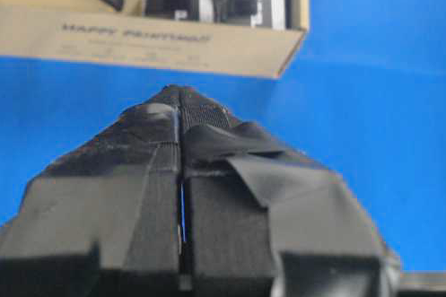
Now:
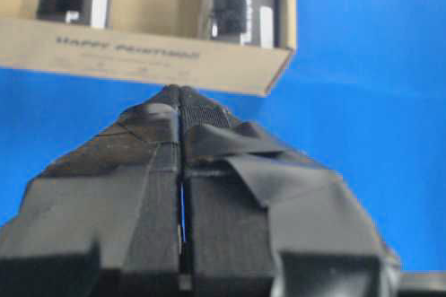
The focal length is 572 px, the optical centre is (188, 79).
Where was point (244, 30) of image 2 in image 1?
[255, 12]
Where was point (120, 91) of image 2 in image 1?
[129, 78]
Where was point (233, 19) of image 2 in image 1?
[243, 0]
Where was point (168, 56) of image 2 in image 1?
[177, 40]
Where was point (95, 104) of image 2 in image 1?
[104, 91]
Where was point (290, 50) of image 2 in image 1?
[303, 31]
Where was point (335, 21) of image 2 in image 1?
[348, 0]
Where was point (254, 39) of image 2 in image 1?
[265, 21]
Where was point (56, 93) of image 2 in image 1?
[64, 81]
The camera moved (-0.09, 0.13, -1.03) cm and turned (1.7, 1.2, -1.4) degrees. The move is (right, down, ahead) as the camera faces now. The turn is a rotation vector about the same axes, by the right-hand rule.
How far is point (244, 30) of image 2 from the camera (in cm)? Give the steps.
Same point in image 1: (255, 12)
Lens distortion: small
With the camera's turn undone = (255, 12) rotated by (-1.7, -1.2, 1.4) degrees = (244, 31)
Parallax in y = 31 − 30 = 1 px, too small to triangulate
Depth ≈ 41.8 cm
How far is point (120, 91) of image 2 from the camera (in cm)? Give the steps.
Same point in image 1: (129, 78)
Lens distortion: small
With the camera's turn undone = (129, 78) rotated by (-1.7, -1.2, 1.4) degrees = (117, 93)
Parallax in x = 117 − 120 = -3 px, too small to triangulate
Depth ≈ 42.8 cm
